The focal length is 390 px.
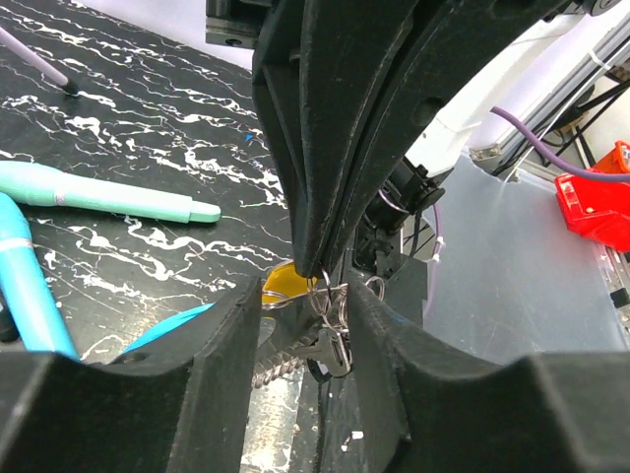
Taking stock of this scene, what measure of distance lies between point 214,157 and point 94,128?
159 millimetres

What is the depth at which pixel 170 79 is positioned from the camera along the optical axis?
61.0 cm

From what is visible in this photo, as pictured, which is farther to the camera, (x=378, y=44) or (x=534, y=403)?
(x=378, y=44)

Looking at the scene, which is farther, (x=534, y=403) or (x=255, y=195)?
(x=255, y=195)

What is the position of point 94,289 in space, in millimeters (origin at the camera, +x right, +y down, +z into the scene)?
(-219, 51, 394)

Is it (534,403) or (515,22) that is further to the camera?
(515,22)

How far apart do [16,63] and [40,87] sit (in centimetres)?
5.4

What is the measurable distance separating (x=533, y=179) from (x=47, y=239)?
2.831 ft

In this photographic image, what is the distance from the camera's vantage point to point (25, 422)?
0.099 ft

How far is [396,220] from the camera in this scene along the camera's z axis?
542 millimetres

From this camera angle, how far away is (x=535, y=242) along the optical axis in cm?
69.3

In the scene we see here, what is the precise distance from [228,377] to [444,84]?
3.43 inches

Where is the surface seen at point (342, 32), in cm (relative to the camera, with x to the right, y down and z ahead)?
(0.7, -4.3, 7.9)

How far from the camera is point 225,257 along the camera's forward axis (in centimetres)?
46.5

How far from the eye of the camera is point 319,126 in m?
0.10

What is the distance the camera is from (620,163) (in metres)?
2.03

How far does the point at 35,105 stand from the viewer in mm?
496

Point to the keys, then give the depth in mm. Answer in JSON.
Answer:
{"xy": [331, 347], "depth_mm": 169}
